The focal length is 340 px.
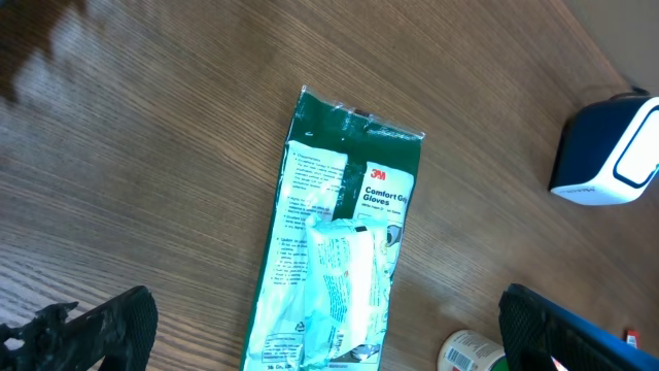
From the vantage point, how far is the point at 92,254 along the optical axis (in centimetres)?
22.8

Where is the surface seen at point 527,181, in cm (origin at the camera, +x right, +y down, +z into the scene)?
(23.8, -0.5, 40.0)

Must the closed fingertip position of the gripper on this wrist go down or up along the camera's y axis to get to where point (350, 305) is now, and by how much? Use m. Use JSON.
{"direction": "down", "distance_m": 0.060}

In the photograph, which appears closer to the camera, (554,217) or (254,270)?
(254,270)

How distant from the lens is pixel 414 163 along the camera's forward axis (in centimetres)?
32.5

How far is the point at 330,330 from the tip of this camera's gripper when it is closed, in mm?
186

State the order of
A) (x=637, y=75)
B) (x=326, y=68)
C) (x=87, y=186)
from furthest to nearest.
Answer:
1. (x=637, y=75)
2. (x=326, y=68)
3. (x=87, y=186)

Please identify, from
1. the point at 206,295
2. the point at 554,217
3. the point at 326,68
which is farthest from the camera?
the point at 554,217

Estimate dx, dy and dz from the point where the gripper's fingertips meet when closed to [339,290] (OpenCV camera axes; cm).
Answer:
(0.8, 4.7, 16.3)

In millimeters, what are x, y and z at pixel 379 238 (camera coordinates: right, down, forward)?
(40, 43, 273)

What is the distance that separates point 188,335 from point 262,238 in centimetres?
9.1

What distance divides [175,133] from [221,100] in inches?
1.68

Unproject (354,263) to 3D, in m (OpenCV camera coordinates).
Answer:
(0.019, 0.060, 0.258)

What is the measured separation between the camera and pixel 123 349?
7.9 centimetres

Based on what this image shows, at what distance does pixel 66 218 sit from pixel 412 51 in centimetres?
31.9

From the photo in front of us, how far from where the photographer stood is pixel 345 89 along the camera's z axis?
30.0 cm

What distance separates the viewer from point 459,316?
36.7 centimetres

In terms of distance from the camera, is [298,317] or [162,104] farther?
[298,317]

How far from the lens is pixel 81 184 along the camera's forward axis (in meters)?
0.224

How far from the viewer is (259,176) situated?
0.272 m

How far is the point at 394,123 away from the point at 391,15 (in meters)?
0.101

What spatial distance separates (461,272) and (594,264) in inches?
9.80

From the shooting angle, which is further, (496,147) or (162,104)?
(496,147)

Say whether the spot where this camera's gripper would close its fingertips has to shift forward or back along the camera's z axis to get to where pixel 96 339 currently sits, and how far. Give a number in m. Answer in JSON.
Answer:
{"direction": "back", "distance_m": 0.026}

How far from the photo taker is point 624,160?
0.359 m

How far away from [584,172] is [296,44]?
13.66 inches

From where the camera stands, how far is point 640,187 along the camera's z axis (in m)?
0.381
